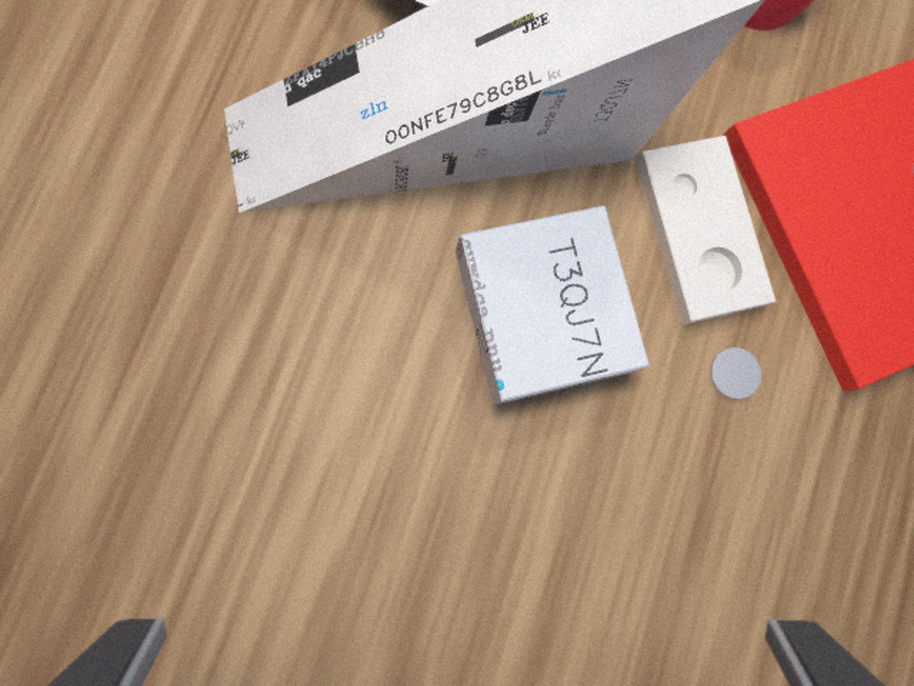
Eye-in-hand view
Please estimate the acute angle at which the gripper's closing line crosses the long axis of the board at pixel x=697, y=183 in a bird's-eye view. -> 77°.
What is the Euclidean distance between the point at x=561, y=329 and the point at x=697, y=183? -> 3.6 in.
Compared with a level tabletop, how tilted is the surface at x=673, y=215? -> 0°.
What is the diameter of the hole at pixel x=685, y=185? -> 0.4 in.
